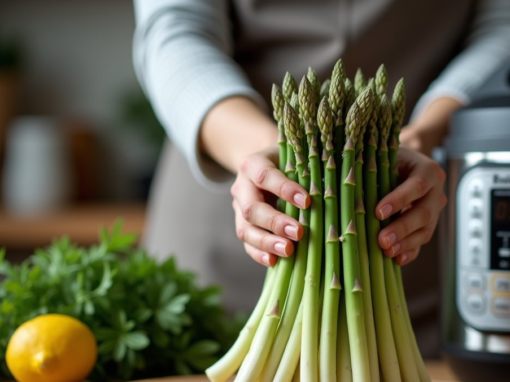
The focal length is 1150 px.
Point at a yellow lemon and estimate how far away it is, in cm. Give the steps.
Pixel: (51, 352)
Opposite edges: (6, 360), (95, 345)
Apparent size = √((95 - 6)² + (360 - 345)²) = 90 px
True size ≈ 6.6 cm
Distance = focal length × true size / apparent size = 1150 × 6.6 / 90 = 84.3 cm
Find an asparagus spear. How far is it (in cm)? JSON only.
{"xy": [312, 258], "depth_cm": 77.5}
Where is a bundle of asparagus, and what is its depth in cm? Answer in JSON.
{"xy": [308, 287], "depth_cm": 77.2}
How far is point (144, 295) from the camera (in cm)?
92.7
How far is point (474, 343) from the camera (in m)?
0.90
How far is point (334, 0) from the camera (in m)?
1.13
